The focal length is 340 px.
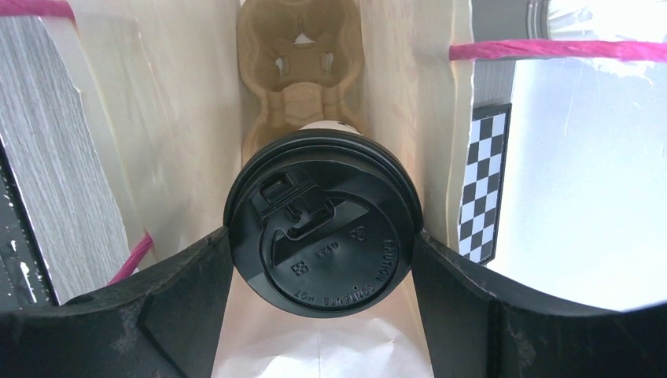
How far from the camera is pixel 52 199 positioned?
0.289m

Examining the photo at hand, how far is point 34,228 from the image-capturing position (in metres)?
0.288

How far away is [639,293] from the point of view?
541mm

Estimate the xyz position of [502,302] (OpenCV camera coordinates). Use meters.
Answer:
(0.036, 0.023, 0.070)

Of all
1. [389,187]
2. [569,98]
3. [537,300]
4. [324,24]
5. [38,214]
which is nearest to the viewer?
[537,300]

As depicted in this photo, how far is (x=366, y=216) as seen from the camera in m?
0.137

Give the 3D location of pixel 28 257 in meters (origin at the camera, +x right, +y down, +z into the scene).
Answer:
(-0.260, 0.056, 0.291)

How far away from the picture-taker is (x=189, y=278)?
0.318 feet

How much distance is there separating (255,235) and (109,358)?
7.9 cm

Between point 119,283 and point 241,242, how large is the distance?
0.189ft

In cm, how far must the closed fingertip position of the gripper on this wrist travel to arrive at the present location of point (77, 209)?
26.9

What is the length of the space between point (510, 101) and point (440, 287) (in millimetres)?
628

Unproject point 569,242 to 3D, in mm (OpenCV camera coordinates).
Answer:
(436, 90, 612)

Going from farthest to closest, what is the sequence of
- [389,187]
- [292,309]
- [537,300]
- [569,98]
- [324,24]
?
1. [569,98]
2. [324,24]
3. [292,309]
4. [389,187]
5. [537,300]

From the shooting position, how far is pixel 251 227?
0.453 feet

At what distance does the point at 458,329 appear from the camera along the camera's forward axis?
0.092 m

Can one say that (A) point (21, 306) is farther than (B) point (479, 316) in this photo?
Yes

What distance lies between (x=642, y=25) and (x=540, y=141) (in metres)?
0.291

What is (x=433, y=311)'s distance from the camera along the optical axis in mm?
113

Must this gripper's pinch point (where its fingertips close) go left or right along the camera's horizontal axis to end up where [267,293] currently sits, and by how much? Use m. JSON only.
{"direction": "left", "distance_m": 0.024}

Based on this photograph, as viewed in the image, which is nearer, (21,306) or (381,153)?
(381,153)

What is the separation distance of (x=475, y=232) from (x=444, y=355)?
0.588 metres

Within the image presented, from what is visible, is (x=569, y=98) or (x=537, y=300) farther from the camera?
(x=569, y=98)

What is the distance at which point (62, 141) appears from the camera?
0.282 meters

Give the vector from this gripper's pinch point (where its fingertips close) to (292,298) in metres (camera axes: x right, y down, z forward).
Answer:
(-0.013, 0.029, 0.003)

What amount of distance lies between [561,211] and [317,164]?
0.644 meters

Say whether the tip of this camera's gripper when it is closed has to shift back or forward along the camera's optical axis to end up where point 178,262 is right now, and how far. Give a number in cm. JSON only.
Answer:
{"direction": "back", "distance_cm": 4.9}
